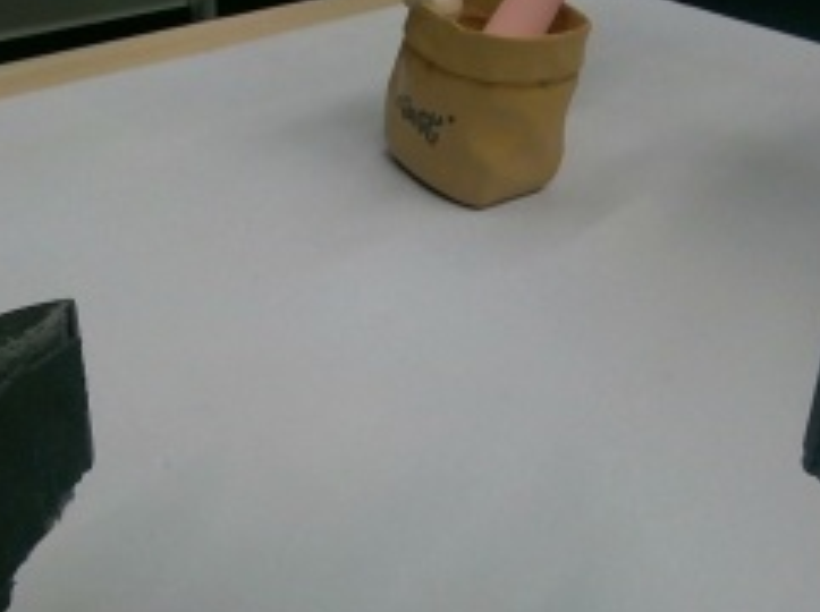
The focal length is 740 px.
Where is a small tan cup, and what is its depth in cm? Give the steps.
Pixel: (478, 90)
Edges: (394, 73), (567, 112)
Apparent size = √((567 - 394)² + (112 - 73)²) = 177 px
Real size ≈ 7.6 cm
Distance = focal length × real size / apparent size = 740 × 7.6 / 177 = 31.8 cm
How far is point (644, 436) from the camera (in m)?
0.229
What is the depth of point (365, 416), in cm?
22.5
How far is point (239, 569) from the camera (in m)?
0.181
